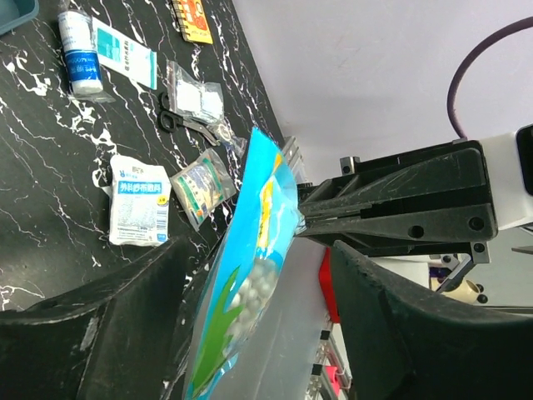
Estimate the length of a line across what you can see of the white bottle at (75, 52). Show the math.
Actual size ≈ 3.2 cm
Edges: (65, 55), (95, 49)
Size in pixels = √((95 − 65)² + (55 − 49)²) = 31 px
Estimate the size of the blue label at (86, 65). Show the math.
Actual size ≈ 3.1 cm
Edges: (68, 66), (98, 65)
Size in pixels = √((98 − 68)² + (66 − 65)²) = 30 px
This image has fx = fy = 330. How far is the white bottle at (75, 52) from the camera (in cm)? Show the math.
Distance = focal length × actual size / size in pixels = 330 × 3.2 / 31 = 34.1 cm
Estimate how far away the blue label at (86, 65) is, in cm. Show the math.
Distance = focal length × actual size / size in pixels = 330 × 3.1 / 30 = 34.1 cm
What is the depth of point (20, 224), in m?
0.31
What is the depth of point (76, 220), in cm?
35.6
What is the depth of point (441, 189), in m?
0.19
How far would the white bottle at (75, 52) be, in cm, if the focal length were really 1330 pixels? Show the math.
Distance = focal length × actual size / size in pixels = 1330 × 3.2 / 31 = 137.3 cm
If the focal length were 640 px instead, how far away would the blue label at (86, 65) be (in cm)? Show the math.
Distance = focal length × actual size / size in pixels = 640 × 3.1 / 30 = 66.1 cm
